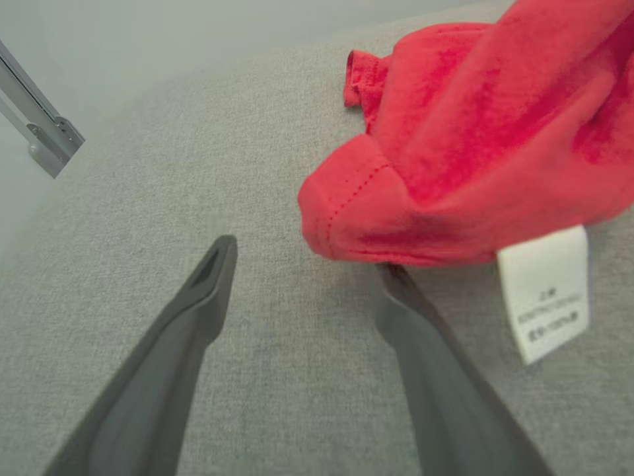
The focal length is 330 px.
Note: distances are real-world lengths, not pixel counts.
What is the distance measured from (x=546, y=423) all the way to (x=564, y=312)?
0.04 m

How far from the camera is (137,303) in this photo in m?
0.16

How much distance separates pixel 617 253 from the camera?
0.13 metres

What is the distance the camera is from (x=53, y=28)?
568 millimetres

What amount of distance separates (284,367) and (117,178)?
209 mm

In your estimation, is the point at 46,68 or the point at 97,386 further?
the point at 46,68

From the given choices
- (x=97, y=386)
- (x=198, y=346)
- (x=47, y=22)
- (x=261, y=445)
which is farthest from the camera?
(x=47, y=22)

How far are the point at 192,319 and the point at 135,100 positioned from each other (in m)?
0.38

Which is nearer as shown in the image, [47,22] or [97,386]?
[97,386]

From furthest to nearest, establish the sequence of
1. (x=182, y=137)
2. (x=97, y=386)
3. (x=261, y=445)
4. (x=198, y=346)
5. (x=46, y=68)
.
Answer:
(x=46, y=68)
(x=182, y=137)
(x=97, y=386)
(x=261, y=445)
(x=198, y=346)

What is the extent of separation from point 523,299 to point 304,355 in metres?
0.08

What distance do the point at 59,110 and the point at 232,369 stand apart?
88.7 centimetres

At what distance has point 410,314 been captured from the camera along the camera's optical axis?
7.8 cm

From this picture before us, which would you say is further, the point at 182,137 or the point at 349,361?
the point at 182,137

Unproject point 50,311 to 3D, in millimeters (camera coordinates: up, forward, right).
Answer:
(-44, 175, -157)

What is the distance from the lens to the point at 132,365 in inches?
2.38

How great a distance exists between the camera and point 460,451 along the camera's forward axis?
58 millimetres

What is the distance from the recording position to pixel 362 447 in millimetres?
116

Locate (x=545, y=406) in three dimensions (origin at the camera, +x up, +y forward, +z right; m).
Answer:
(-0.057, 0.113, 0.077)

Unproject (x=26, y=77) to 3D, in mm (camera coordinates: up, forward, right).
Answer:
(355, 624, -640)

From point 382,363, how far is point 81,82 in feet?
2.82

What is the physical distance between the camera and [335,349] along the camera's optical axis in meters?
0.13

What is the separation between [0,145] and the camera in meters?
0.54
